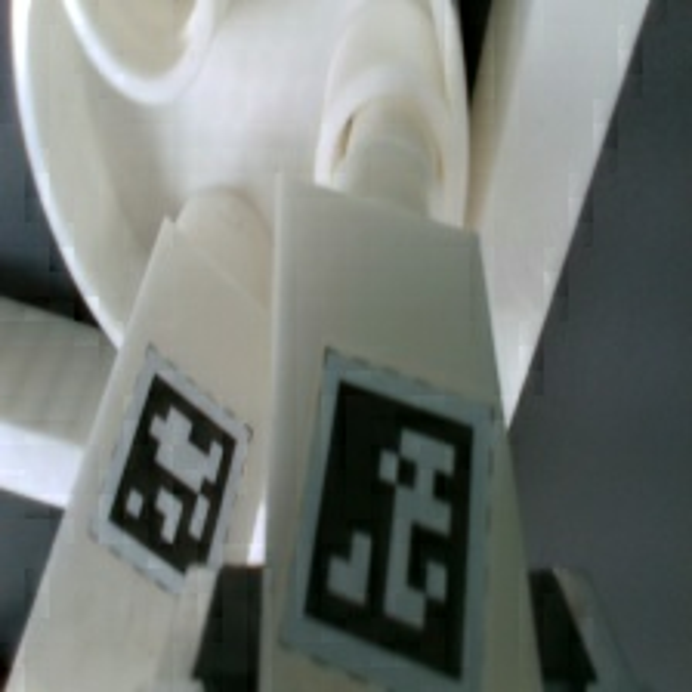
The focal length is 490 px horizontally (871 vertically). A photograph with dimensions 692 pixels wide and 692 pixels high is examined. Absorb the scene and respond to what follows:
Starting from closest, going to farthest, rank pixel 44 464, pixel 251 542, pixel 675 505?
pixel 251 542, pixel 44 464, pixel 675 505

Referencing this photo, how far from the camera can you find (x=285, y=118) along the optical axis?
12.8cm

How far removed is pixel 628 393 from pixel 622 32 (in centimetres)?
9.5

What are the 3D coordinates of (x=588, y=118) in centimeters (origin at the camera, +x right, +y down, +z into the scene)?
(4.9, -2.6, 10.1)

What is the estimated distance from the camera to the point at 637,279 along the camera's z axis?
14.9 centimetres

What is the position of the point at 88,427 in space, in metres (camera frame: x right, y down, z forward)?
(-0.086, 0.016, 0.161)

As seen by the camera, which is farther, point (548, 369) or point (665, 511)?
point (665, 511)

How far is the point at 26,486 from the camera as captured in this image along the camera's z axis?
163 mm

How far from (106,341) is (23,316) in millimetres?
28

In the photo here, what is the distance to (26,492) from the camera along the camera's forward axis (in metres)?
0.16

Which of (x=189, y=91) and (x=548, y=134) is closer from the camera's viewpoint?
(x=548, y=134)

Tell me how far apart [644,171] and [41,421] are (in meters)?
0.19

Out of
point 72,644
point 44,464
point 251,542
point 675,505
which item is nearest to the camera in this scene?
point 72,644

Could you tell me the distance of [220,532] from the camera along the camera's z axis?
10.7 cm

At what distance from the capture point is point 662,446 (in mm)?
175

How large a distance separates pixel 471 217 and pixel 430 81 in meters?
0.02

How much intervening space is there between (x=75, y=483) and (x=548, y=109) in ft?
0.34

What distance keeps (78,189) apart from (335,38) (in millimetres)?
68

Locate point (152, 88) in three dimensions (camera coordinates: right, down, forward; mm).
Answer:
(-42, -30, 104)

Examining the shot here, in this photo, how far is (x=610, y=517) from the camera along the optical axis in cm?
19.3

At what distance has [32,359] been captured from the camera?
16.7 cm

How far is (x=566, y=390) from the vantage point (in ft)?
0.56

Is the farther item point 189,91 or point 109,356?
point 109,356
